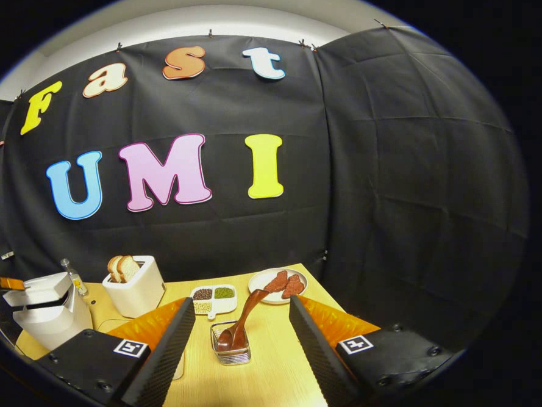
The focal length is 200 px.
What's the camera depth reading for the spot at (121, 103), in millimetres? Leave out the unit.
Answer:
541
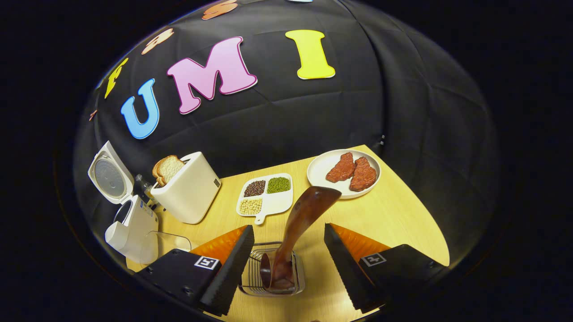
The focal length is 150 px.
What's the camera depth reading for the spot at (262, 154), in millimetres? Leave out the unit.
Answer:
608
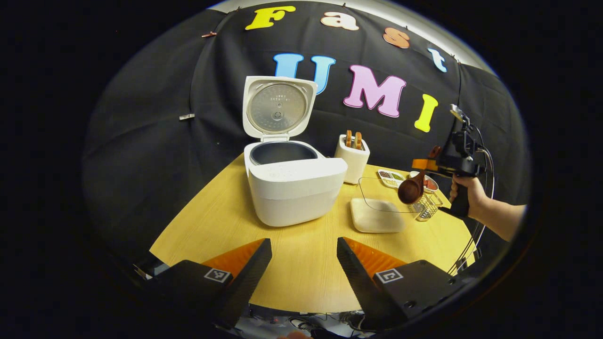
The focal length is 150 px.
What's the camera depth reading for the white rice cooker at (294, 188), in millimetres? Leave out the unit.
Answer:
295
